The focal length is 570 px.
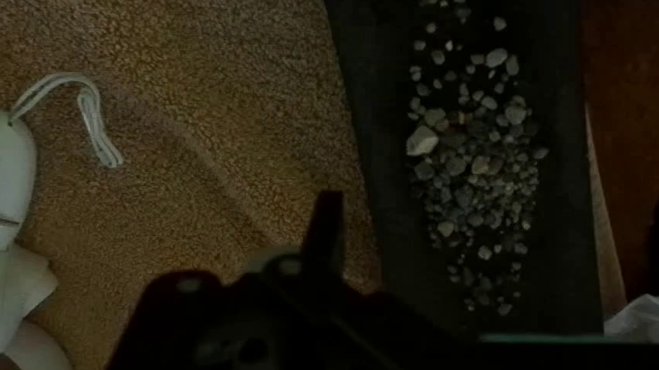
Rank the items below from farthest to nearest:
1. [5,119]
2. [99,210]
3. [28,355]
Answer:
1. [28,355]
2. [99,210]
3. [5,119]

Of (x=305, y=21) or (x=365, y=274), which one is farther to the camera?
(x=365, y=274)

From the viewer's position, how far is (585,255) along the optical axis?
25.3 centimetres

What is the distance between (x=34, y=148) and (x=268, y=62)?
135 millimetres

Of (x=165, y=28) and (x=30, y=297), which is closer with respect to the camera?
(x=165, y=28)

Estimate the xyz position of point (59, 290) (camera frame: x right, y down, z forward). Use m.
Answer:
(-0.154, 0.061, 0.349)

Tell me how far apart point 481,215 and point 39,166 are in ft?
0.76

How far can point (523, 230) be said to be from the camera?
10.19 inches

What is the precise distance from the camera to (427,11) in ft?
0.75

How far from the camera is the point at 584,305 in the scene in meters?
0.26

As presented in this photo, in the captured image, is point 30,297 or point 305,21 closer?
point 305,21

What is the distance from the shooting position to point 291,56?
10.32 inches

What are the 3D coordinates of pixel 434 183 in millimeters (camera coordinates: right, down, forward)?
(48, -1, 256)

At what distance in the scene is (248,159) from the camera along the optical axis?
284mm

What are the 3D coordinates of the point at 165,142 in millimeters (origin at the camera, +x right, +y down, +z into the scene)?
(-81, -21, 293)

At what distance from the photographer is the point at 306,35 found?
0.26m

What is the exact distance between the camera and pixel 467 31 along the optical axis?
0.23m

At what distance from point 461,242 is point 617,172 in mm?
81

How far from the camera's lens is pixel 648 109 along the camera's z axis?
0.790ft

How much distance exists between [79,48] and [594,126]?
24.6 centimetres

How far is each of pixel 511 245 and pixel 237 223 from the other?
0.14 meters

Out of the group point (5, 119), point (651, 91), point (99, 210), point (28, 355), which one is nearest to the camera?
point (651, 91)

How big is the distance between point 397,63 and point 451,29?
2.7 cm
